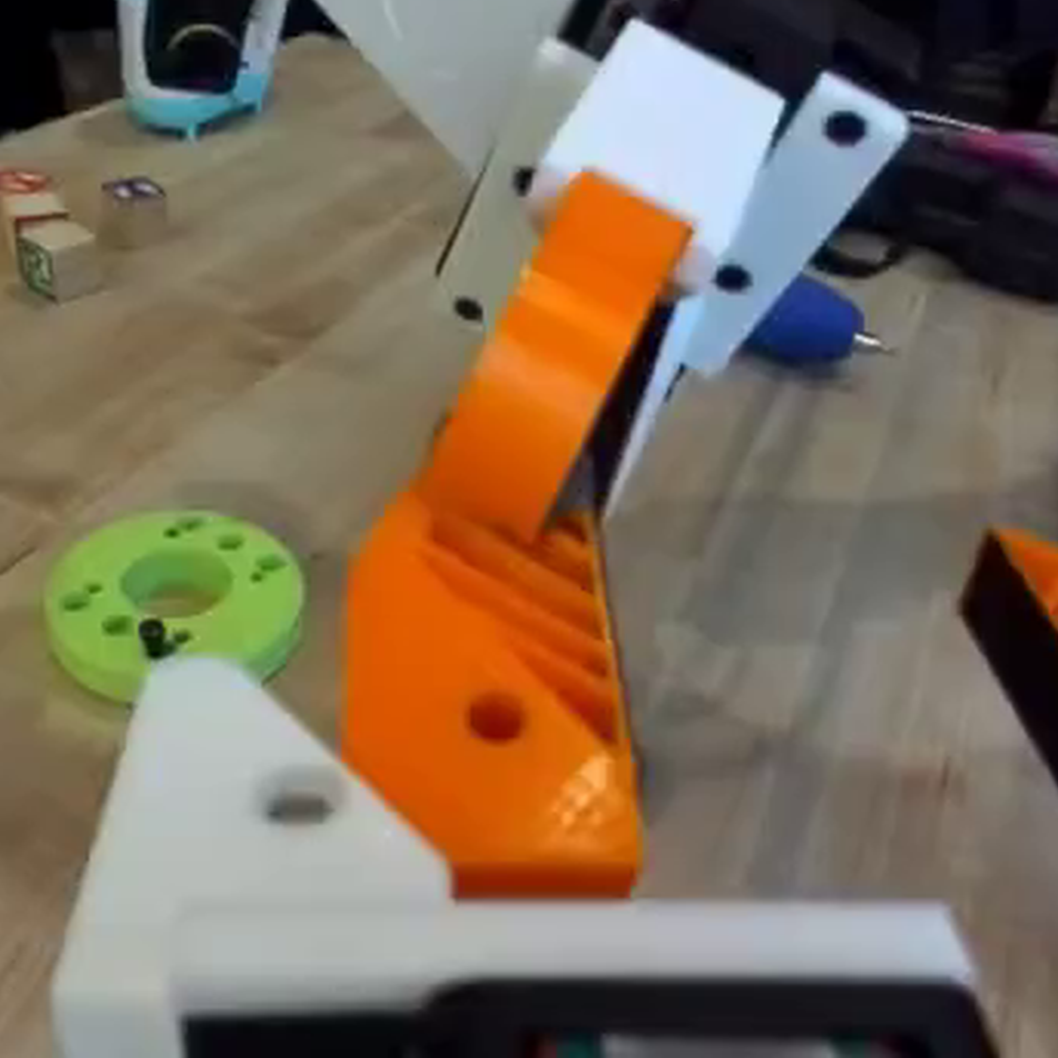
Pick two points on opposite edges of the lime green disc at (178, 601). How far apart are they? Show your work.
Real span: about 8.7 cm
Endpoints: (47, 625), (301, 579)
Span in the image = sqrt((301 - 47)^2 + (625 - 579)^2) = 258 px
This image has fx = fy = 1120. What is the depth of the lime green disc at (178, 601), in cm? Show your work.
Distance = focal length * real span / span in the image = 1120 * 8.7 / 258 = 37.8 cm
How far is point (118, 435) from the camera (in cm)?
49.7
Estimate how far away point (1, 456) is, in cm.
47.6
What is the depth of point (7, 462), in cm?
47.2
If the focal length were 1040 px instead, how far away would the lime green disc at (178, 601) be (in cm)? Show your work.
Distance = focal length * real span / span in the image = 1040 * 8.7 / 258 = 35.1 cm
